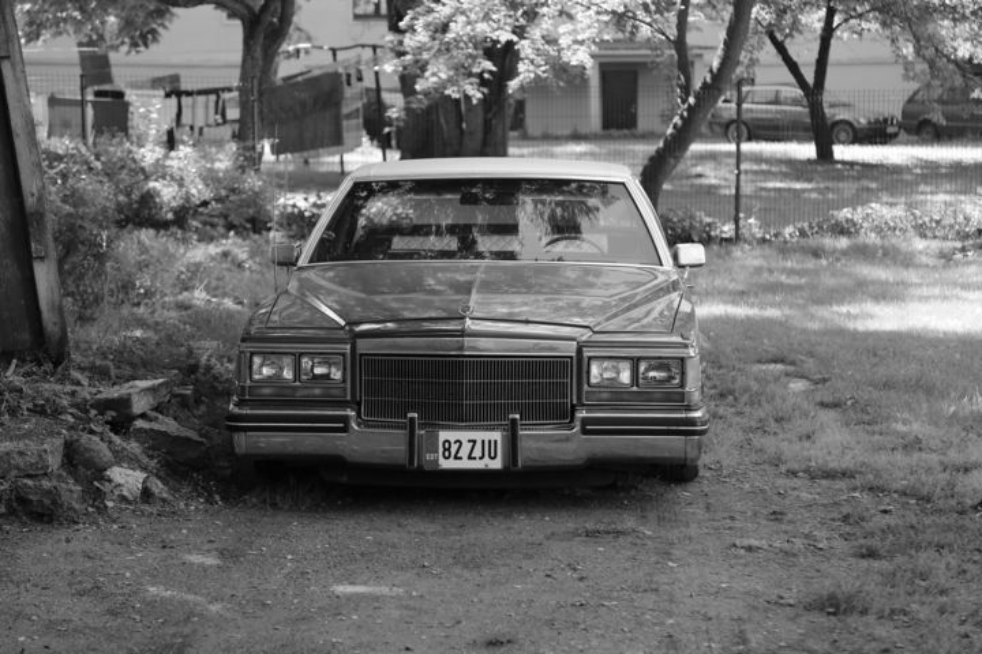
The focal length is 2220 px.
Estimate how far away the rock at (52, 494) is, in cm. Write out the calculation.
Edge pixels: (10, 500), (84, 495)
Real size ≈ 31.2 cm
Apparent size = √((84 - 10)² + (500 - 495)²) = 74 px
Depth = focal length × real size / apparent size = 2220 × 31.2 / 74 = 936.0 cm
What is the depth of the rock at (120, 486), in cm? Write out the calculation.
Edge pixels: (100, 481), (142, 491)
Real size ≈ 19.5 cm
Apparent size = √((142 - 100)² + (491 - 481)²) = 43 px
Depth = focal length × real size / apparent size = 2220 × 19.5 / 43 = 1006.7 cm
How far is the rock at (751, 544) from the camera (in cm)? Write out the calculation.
Edge pixels: (732, 544), (769, 546)
Real size ≈ 15.7 cm
Apparent size = √((769 - 732)² + (546 - 544)²) = 37 px
Depth = focal length × real size / apparent size = 2220 × 15.7 / 37 = 942.0 cm
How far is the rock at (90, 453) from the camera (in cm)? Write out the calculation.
Edge pixels: (65, 454), (113, 454)
Real size ≈ 21.9 cm
Apparent size = 113 - 65 = 48 px
Depth = focal length × real size / apparent size = 2220 × 21.9 / 48 = 1012.9 cm
